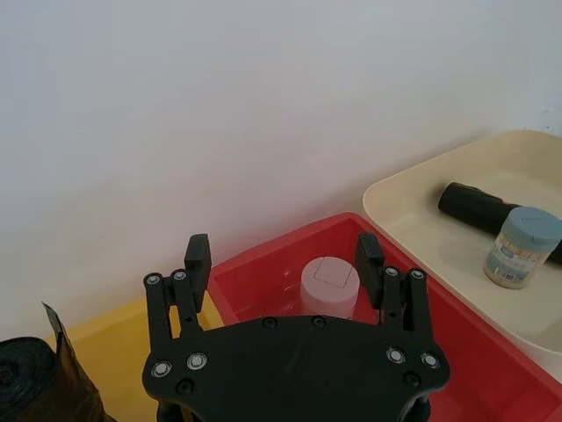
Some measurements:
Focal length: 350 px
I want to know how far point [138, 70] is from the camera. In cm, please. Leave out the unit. 23.9
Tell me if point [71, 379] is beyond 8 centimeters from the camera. Yes
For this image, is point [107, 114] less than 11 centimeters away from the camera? No
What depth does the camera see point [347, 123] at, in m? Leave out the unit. 0.376
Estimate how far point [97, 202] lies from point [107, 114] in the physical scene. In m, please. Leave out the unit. 0.070
